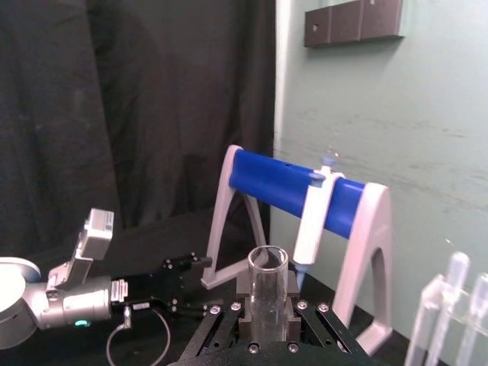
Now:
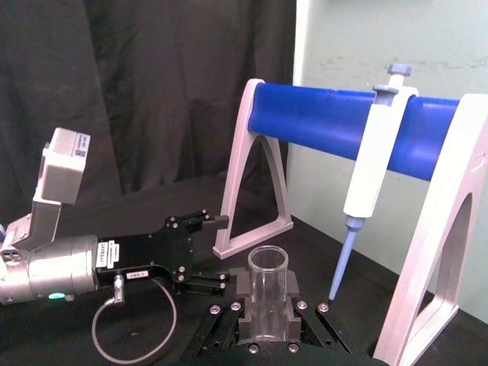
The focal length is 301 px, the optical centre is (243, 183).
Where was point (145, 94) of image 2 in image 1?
[145, 144]
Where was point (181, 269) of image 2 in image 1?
[174, 301]
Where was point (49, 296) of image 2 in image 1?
[76, 323]
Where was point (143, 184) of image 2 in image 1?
[142, 219]
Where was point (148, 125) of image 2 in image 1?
[147, 169]
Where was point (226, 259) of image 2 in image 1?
[211, 290]
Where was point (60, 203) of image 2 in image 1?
[92, 259]
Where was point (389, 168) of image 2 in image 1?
[325, 228]
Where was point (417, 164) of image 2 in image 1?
[342, 226]
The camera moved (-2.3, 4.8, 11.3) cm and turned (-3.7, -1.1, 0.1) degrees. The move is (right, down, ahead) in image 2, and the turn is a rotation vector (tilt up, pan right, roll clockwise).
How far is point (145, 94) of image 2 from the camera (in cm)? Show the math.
Same point in image 1: (145, 144)
Lens distortion: small
With the camera's turn undone = (145, 144) rotated by (3.7, 1.1, -0.1) degrees = (150, 125)
Shift in y = 125 - 94 = 31 px
Pixels from centre = 125 - 183 = -58 px
Depth = (focal length * move down - pixels from centre * move ahead) / shift = (301 * 4.8 - (-58) * 11.3) / 31 = (1444.8 - (-655.4)) / 31 = 2100.2 / 31 = 67.7 cm
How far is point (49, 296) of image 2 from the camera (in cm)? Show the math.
Same point in image 1: (76, 323)
Lens distortion: small
With the camera's turn undone = (76, 323) rotated by (3.7, 1.1, -0.1) degrees = (88, 299)
Shift in x = 88 - 49 = 39 px
Pixels from centre = 88 - 243 = -155 px
Depth = (focal length * move right - pixels from centre * move ahead) / shift = (301 * (-2.3) - (-155) * 11.3) / 39 = (-692.3 - (-1751.5)) / 39 = 1059.2 / 39 = 27.2 cm
